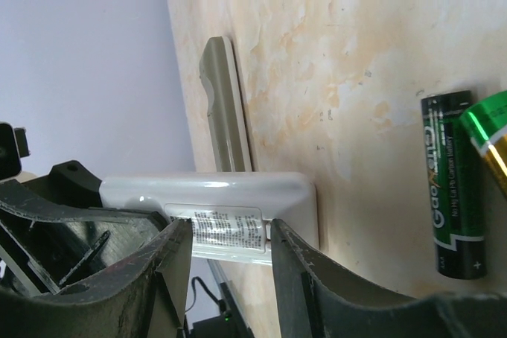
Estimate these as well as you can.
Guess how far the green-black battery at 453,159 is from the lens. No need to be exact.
0.07m

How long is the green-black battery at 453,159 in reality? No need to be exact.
0.04m

